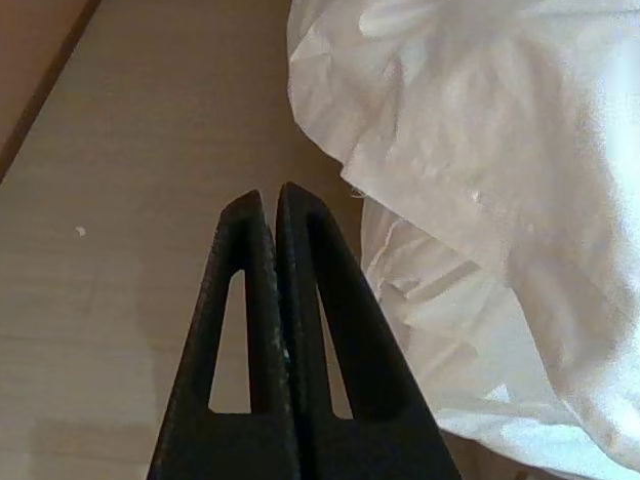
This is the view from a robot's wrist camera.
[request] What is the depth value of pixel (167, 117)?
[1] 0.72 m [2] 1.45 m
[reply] [2] 1.45 m
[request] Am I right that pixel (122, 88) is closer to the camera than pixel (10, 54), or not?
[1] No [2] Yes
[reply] [1] No
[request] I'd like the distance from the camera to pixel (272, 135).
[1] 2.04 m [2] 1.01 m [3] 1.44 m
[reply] [3] 1.44 m
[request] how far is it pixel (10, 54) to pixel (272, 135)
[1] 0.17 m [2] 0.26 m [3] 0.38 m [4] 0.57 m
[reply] [4] 0.57 m
